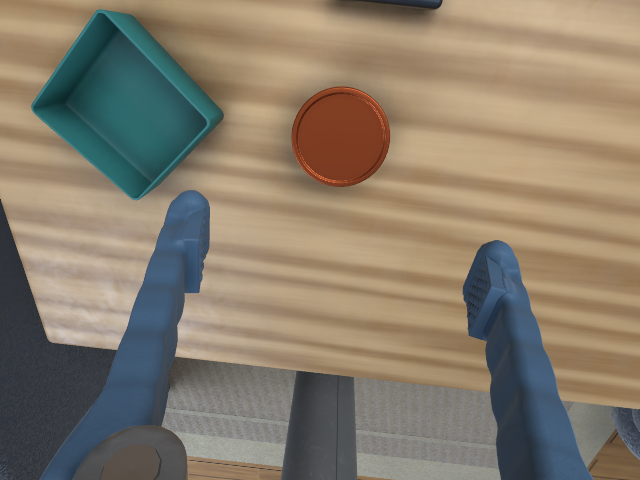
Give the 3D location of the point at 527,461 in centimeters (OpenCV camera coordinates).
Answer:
(4.7, 5.0, 8.2)

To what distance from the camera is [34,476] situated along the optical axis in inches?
30.56

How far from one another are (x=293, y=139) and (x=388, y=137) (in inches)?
3.93

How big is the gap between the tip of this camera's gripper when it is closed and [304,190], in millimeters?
301

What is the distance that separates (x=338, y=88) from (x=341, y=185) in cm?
10.1

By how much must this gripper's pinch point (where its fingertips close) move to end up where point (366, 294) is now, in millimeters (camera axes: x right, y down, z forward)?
(59, 79, 361)

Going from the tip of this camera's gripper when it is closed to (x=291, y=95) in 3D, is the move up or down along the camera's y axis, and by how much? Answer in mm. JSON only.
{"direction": "up", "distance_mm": 167}

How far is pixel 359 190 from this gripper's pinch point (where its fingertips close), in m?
0.30

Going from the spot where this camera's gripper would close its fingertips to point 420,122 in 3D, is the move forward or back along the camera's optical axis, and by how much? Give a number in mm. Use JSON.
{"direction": "forward", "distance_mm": 245}

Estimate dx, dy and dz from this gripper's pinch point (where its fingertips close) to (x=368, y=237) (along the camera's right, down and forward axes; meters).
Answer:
(0.056, -0.005, 0.318)

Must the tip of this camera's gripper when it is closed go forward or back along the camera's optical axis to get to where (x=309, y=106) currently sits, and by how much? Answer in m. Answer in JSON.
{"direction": "forward", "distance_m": 0.195}

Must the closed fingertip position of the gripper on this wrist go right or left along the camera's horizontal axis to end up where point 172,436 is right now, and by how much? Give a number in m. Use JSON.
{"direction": "left", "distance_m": 0.038}

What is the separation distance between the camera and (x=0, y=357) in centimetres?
65.8

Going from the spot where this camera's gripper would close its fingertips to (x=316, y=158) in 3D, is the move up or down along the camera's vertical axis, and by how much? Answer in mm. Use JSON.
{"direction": "up", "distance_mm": 91}

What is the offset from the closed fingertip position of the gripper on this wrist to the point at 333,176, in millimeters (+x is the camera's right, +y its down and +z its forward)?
(5, -73, 229)

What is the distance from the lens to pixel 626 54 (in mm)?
379

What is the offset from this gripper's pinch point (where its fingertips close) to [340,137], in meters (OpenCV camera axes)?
(0.012, -0.110, 0.208)

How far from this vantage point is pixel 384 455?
1797 mm

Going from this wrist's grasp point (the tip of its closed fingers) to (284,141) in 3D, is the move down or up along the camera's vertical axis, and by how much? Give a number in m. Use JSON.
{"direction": "up", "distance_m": 0.121}

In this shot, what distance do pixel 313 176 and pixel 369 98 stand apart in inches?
3.91
